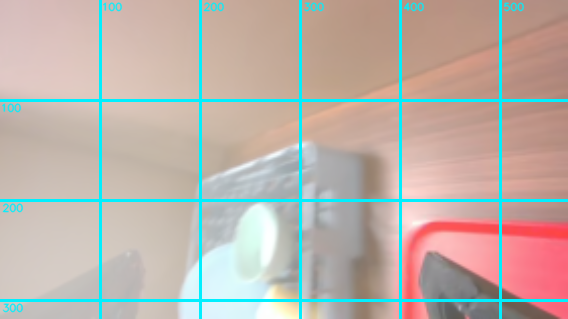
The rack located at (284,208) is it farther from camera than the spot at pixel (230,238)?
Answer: Nope.
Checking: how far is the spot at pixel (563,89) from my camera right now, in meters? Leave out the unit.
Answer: 0.282
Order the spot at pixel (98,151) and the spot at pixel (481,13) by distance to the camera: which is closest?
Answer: spot at pixel (481,13)
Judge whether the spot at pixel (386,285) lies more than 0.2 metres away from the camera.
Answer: Yep.
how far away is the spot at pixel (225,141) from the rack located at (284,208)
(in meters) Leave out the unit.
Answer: 0.428
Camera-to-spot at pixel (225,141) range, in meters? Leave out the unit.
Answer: 0.888
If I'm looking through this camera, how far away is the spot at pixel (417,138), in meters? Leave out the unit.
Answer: 0.399
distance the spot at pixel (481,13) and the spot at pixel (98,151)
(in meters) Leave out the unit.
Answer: 0.907
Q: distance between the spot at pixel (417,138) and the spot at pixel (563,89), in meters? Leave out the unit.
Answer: 0.153
